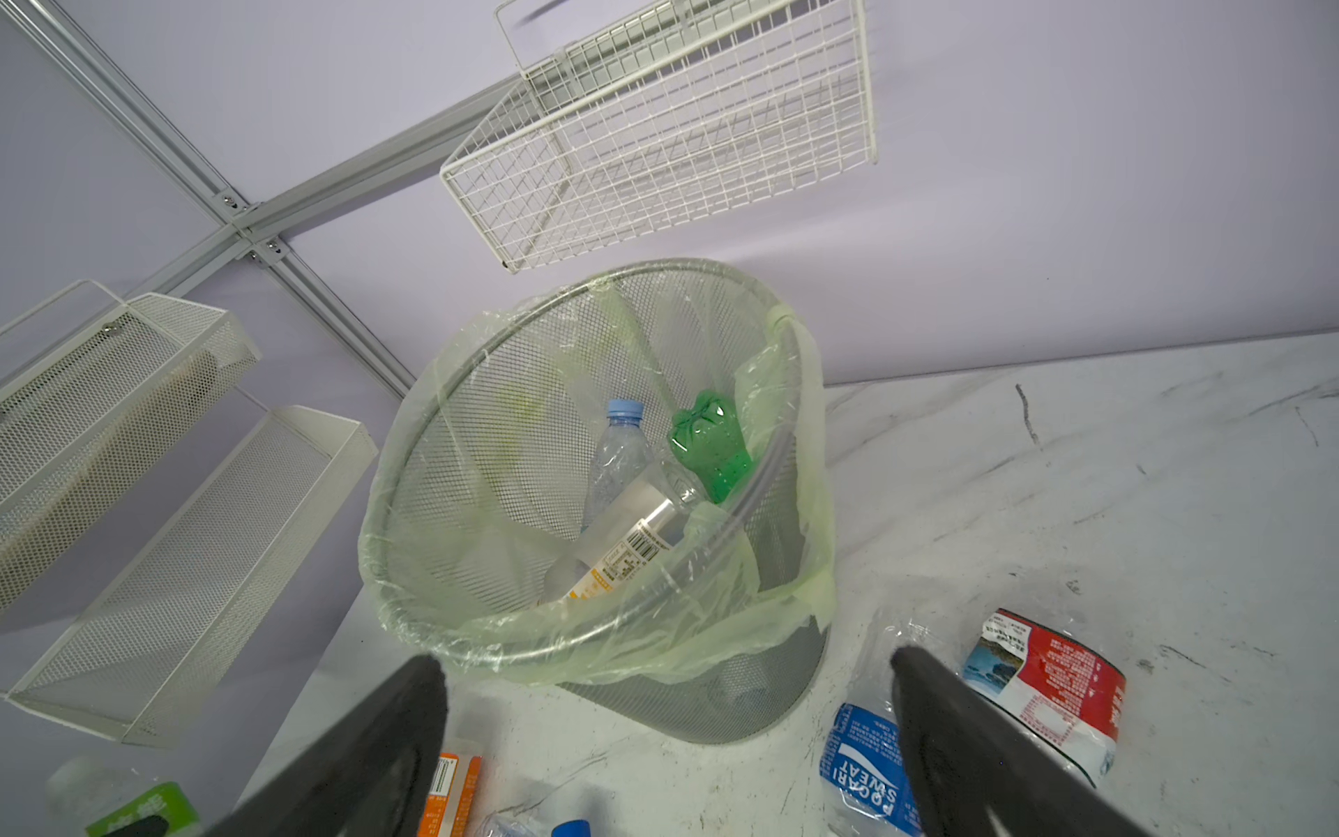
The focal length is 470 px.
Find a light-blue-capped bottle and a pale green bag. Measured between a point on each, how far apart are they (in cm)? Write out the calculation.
Light-blue-capped bottle: pixel (623, 455), depth ≈ 43.0 cm
Pale green bag: pixel (725, 637), depth ≈ 19.5 cm
Offset across the image ≈ 7.9 cm
Depth offset = 43.0 - 19.5 = 23.5 cm
Distance = √(offset across the image² + depth offset²) = √(7.9² + 23.5²) = 24.8 cm
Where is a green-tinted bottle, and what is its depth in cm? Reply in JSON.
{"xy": [712, 444], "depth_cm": 37.0}
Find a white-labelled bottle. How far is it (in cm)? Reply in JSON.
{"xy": [626, 540], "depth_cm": 31.7}
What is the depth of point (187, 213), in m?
0.577
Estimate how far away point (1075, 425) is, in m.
0.437
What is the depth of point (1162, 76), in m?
0.330
